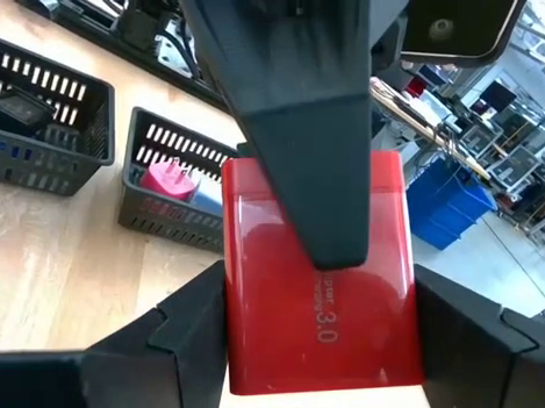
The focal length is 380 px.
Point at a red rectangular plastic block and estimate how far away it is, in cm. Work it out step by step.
Location: (324, 327)
Edge pixels: (228, 277), (412, 268)
Apparent span = √((412 - 228)² + (277 - 268)²) = 184 px
Real span ≈ 4.3 cm
Depth = focal length × real span / apparent span = 380 × 4.3 / 184 = 8.9 cm
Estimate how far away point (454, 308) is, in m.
0.074
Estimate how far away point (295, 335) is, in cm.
8.4
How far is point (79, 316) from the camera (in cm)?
22.4
